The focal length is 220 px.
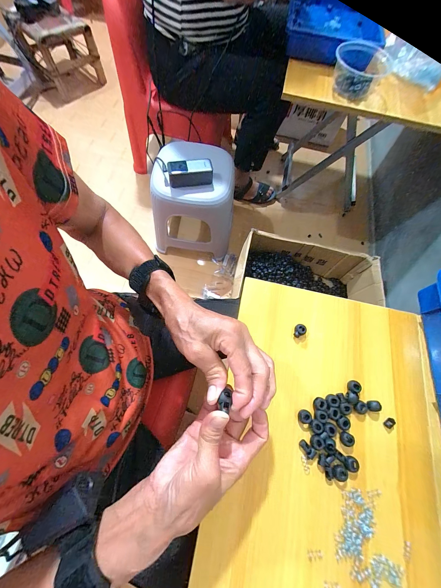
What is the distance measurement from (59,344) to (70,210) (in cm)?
13.5

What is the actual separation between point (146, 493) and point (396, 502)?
0.977 ft

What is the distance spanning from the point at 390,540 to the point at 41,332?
0.432 meters

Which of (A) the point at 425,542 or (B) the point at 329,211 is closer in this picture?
(A) the point at 425,542

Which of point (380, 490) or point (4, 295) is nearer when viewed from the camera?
point (4, 295)

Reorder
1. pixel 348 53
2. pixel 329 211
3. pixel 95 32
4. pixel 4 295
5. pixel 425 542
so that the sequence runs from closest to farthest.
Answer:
1. pixel 4 295
2. pixel 425 542
3. pixel 348 53
4. pixel 329 211
5. pixel 95 32

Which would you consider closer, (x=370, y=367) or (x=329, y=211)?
(x=370, y=367)

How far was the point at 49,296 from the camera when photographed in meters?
0.184

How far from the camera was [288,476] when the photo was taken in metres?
0.280

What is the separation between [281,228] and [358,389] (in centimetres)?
82.6

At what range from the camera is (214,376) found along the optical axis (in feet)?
0.718

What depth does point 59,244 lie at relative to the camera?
0.690 ft

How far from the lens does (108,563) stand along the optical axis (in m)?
0.181

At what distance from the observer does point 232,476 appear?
0.207 meters

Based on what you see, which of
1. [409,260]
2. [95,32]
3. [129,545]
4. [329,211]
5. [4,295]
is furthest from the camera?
[95,32]

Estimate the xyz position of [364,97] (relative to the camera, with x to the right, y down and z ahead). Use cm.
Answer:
(34.0, -46.6, 52.8)

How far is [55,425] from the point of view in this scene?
205 millimetres

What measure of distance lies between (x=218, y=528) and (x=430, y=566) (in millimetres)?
243

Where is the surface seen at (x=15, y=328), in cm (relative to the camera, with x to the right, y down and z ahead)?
(-14.1, 2.4, 15.4)

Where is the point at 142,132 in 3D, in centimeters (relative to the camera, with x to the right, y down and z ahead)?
(-29.6, -61.1, 84.3)

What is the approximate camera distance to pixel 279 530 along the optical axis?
25.7 cm

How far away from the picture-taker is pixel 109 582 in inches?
6.98

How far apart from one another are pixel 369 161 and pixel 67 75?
5.422 ft
